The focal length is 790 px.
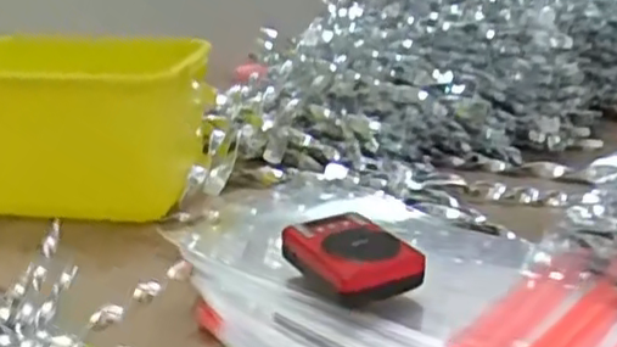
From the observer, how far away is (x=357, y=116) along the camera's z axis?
110.2 centimetres

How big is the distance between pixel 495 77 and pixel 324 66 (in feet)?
0.90

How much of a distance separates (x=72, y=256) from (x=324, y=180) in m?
0.35

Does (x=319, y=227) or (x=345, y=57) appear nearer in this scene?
(x=319, y=227)

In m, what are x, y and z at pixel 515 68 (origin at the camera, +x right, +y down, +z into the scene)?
(0.313, -0.158, 1.202)

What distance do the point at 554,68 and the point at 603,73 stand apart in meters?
0.22

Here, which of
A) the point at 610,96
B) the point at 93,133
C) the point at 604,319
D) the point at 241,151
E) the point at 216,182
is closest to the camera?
the point at 604,319

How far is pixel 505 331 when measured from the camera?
66.0cm

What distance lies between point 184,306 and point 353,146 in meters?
0.44

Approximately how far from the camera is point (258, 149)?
1.12 metres

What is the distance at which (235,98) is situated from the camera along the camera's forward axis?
43.56 inches

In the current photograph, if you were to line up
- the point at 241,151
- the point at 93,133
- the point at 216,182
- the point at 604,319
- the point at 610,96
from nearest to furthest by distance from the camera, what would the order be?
1. the point at 604,319
2. the point at 93,133
3. the point at 216,182
4. the point at 241,151
5. the point at 610,96

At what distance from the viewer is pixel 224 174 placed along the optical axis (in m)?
1.03

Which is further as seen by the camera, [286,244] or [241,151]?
[241,151]

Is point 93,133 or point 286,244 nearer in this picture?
point 286,244

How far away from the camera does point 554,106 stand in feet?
4.10

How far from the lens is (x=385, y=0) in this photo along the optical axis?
4.366 ft

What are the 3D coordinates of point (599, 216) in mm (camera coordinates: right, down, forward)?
(297, 44, 808)

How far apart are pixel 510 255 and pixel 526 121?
421 millimetres

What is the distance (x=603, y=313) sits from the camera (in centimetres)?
69.4

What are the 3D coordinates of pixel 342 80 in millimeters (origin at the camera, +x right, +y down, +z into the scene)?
(48, -130, 1111)

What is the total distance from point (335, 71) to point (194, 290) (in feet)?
1.54

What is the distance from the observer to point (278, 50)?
1220mm
